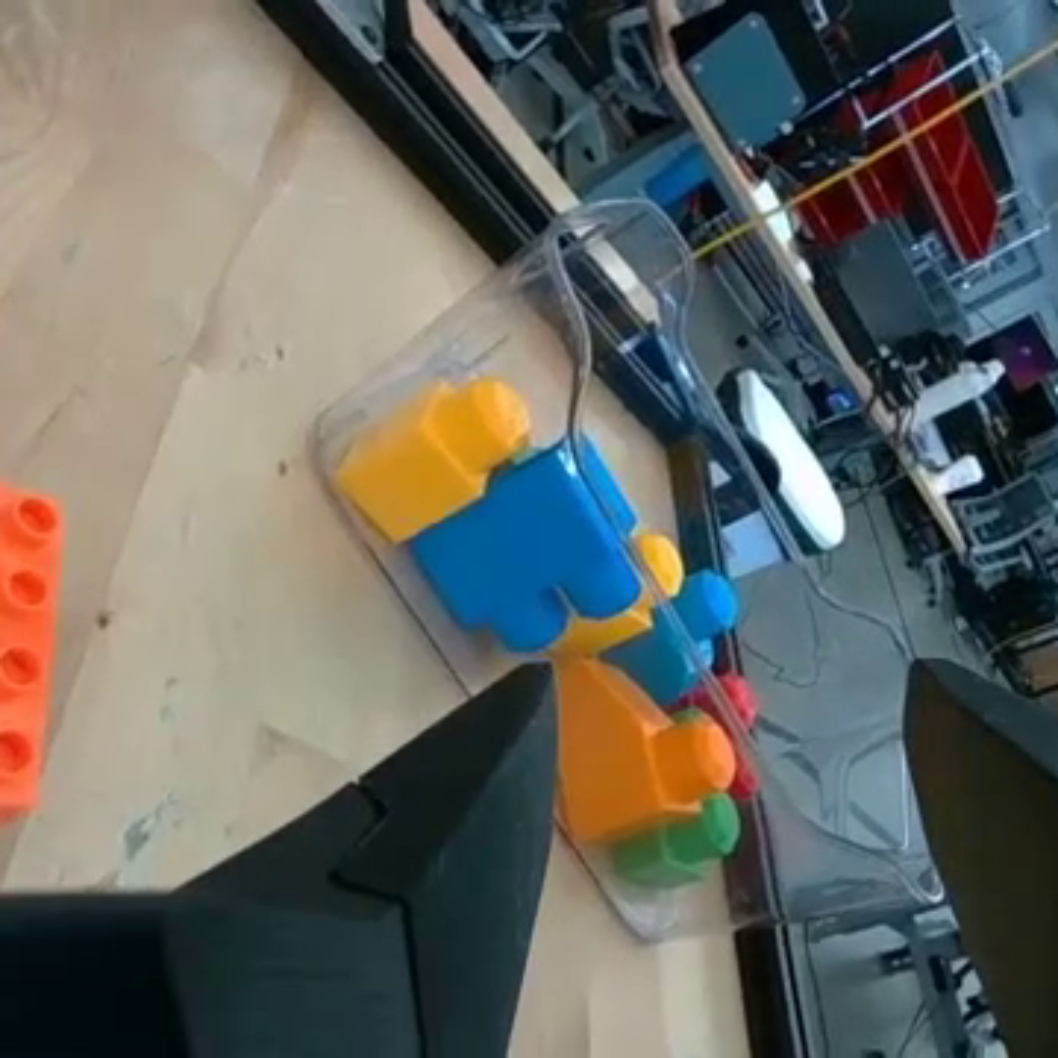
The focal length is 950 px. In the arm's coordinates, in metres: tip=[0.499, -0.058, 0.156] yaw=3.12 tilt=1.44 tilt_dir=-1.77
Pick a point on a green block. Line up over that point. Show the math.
Green block: at (662, 862)
Spot straight below the gripper: left of the picture
Error right in the picture ~ 0.173 m
Error up in the picture ~ 0.141 m
Picture right, in the arm's axes = (cos(yaw), sin(yaw)) = (cos(3.12), sin(3.12)) = (-1.000, 0.022)
Picture up, in the arm's axes = (-sin(yaw), cos(yaw)) = (-0.022, -1.000)
Move = error right * picture right + error up * picture up = 0.173 * (-1.000, 0.022) + 0.141 * (-0.022, -1.000) = (-0.176, -0.137) m
Target = tip + move = (0.499, -0.058) + (-0.176, -0.137) = (0.323, -0.195) m
Length of the move = sqrt((-0.176)**2 + (-0.137)**2) = 0.223 m
Lined up already (within 0.02 m)? 0.223 >= 0.02, so no
